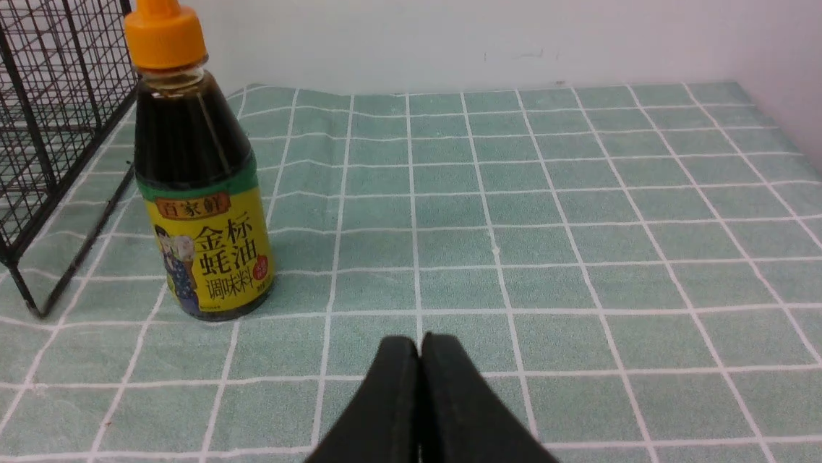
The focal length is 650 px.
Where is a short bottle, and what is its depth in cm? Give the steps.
Position in the image: (199, 181)
Edge pixels: (134, 150), (236, 119)
Apparent size = √((236 − 134)² + (150 − 119)²) = 107 px
Actual size ≈ 4.8 cm
Depth = focal length × actual size ÷ apparent size = 650 × 4.8 ÷ 107 = 29.2 cm
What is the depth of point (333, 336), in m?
0.347
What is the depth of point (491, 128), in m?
0.533
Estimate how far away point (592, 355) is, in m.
0.331
